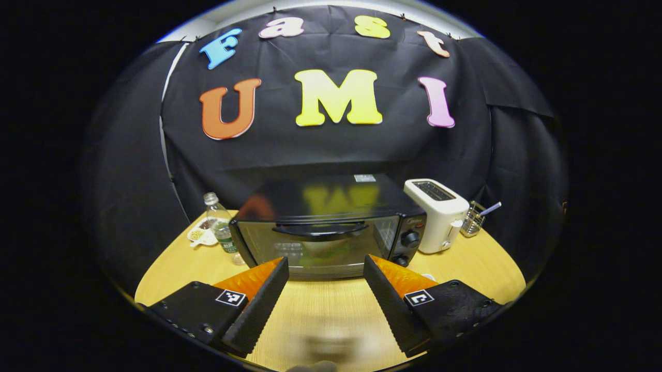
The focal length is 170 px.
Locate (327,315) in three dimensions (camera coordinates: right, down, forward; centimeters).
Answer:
(-0.2, 26.1, 22.1)

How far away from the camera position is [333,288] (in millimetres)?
286

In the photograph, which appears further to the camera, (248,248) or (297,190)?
(297,190)

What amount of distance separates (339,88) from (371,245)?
632mm

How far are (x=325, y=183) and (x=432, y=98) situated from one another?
2.249ft

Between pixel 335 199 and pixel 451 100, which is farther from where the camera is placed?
pixel 451 100

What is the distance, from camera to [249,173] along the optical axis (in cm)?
62.5

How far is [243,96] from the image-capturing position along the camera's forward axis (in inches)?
19.85

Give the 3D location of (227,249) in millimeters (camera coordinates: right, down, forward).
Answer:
(-232, 153, 303)

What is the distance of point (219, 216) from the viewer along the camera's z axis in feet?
0.946

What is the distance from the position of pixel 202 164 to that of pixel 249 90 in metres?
0.425

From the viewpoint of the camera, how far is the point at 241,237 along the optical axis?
0.239 m

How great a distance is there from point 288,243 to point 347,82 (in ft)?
2.191

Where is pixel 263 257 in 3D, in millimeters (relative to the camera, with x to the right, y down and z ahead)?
(-120, 138, 264)

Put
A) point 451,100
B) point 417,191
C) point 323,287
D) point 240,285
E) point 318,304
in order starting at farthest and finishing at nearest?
point 451,100, point 417,191, point 323,287, point 318,304, point 240,285

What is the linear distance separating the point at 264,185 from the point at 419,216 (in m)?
0.332

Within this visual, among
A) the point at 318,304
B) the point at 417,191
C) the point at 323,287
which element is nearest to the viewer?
the point at 318,304

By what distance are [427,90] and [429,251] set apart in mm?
748

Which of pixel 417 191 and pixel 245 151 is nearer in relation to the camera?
pixel 417 191

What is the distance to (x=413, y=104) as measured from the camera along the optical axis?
1.826 ft

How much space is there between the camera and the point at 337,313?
0.738ft

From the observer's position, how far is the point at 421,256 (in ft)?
1.108

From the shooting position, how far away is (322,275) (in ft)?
0.958
